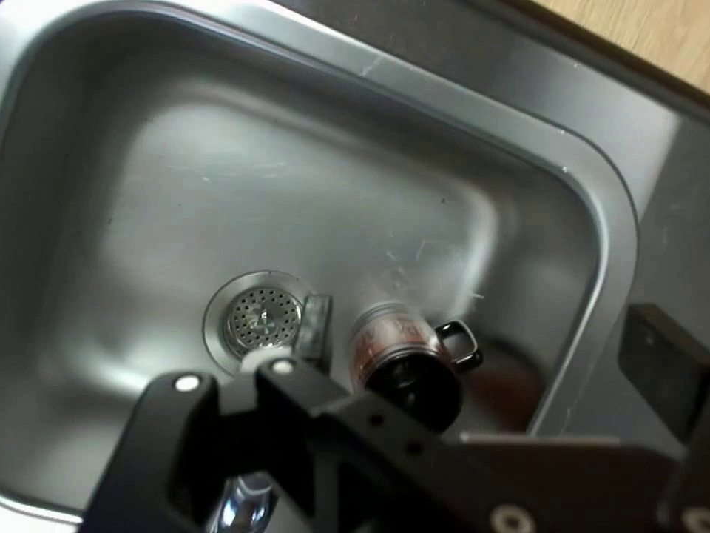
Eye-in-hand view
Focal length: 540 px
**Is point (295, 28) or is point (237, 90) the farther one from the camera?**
point (237, 90)

